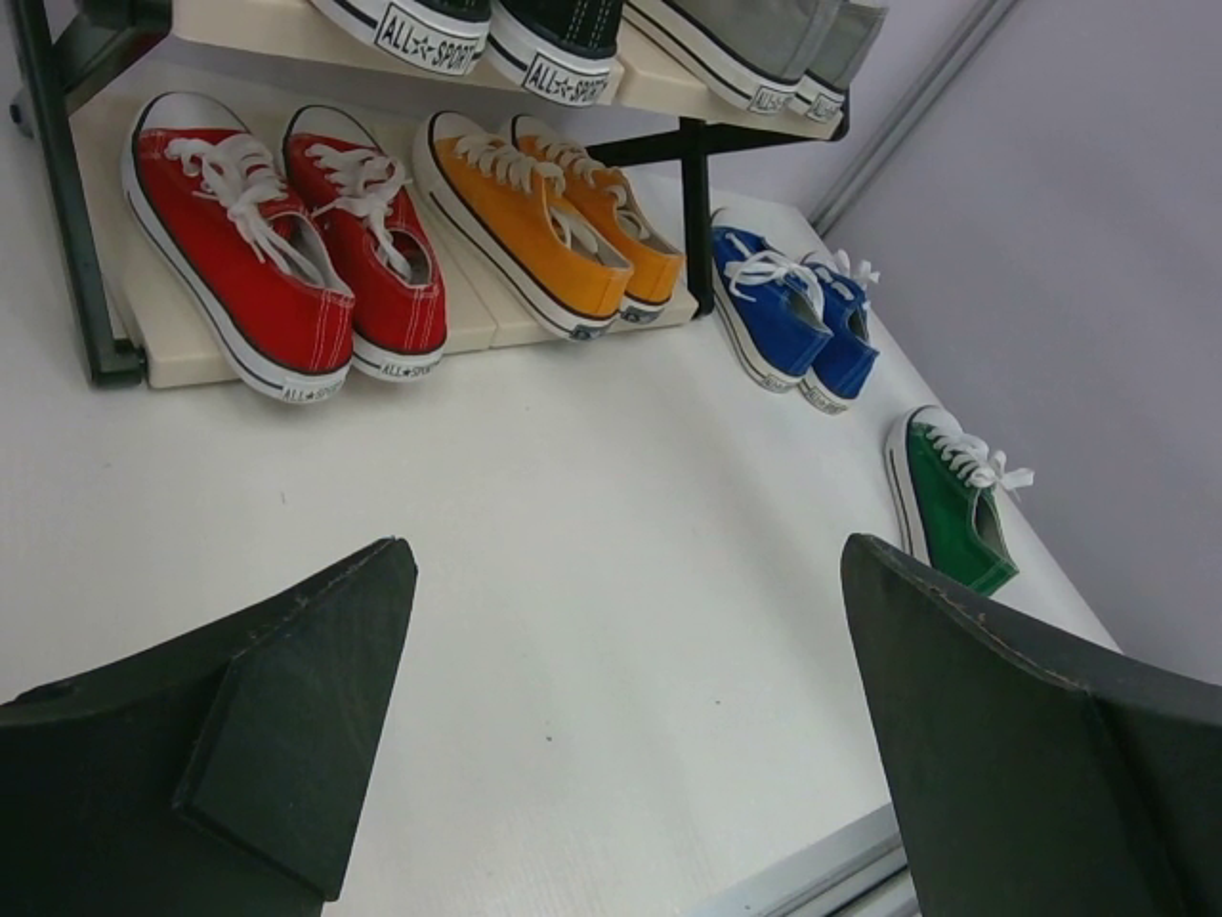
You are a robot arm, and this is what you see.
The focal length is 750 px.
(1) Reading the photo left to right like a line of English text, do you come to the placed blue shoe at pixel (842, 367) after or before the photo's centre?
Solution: after
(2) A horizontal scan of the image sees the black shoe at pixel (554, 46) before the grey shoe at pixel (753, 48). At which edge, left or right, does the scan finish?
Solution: right
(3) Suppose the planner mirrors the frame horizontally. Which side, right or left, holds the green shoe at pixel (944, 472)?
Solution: left
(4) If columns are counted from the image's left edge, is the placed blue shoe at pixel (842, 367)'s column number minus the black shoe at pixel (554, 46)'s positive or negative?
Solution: positive
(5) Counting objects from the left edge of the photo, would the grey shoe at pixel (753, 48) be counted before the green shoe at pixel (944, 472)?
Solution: yes
